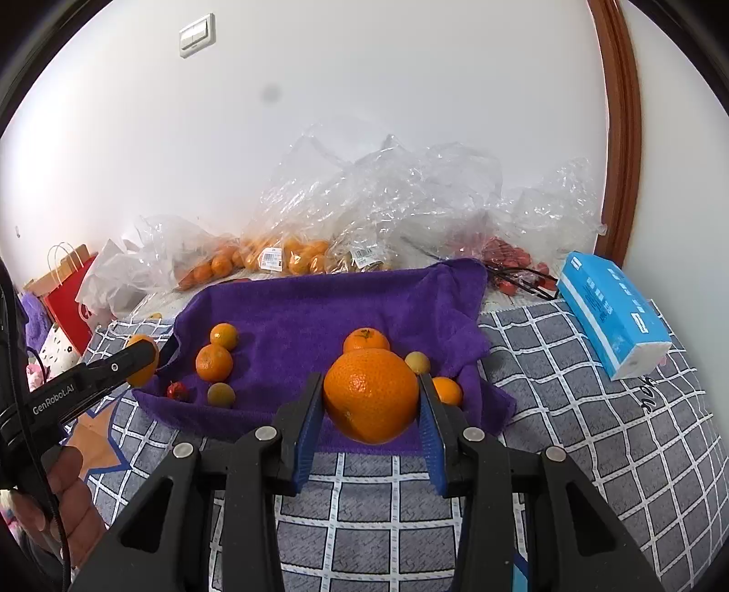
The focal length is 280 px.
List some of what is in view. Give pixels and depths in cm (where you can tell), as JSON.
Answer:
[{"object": "red paper bag", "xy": [68, 296]}, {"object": "large round orange", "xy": [371, 396], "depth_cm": 9.7}, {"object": "brownish fruit", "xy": [220, 395], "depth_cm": 22.4}, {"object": "mandarin", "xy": [365, 339], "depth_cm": 24.4}, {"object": "purple towel", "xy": [320, 305], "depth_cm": 35.3}, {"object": "blue tissue pack", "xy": [611, 313], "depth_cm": 20.3}]

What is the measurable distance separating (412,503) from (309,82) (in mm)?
558

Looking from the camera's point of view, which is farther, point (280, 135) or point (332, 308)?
point (280, 135)

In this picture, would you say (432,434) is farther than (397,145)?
No

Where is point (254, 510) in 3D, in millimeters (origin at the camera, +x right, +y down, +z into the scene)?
(-26, 45, 47)

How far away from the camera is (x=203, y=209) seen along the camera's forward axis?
19.23 inches

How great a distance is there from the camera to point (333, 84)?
34.5 cm

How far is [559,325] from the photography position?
262mm

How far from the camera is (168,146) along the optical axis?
0.401m

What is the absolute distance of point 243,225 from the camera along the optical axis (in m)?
0.503

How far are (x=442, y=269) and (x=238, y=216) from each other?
411 mm

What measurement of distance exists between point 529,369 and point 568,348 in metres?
0.053

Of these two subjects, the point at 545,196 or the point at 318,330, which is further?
the point at 545,196

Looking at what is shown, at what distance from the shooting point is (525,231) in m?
0.373

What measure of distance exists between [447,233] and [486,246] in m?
0.072

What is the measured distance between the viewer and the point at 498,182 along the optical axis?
265mm

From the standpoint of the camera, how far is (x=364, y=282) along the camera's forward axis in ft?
1.135

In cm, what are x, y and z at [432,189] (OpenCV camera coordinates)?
(6.6, -12.8, 27.2)
